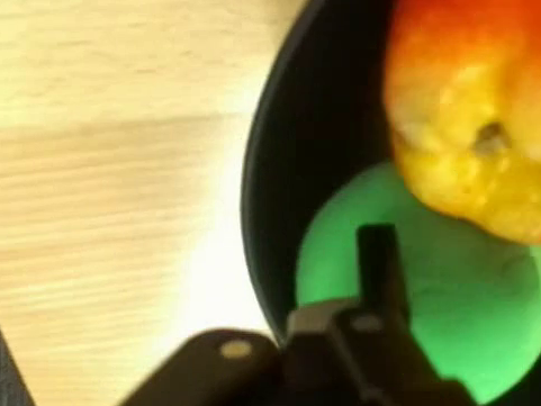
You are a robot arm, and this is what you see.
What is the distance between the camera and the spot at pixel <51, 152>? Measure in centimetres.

approximately 23.6 centimetres

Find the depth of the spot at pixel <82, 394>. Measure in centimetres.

approximately 29.4 centimetres

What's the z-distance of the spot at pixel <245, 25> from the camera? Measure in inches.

approximately 8.3 inches

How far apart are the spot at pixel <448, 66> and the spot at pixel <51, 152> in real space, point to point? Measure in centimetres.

approximately 13.1 centimetres

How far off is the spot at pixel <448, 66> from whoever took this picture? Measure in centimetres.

approximately 14.2 centimetres

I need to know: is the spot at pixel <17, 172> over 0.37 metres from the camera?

no

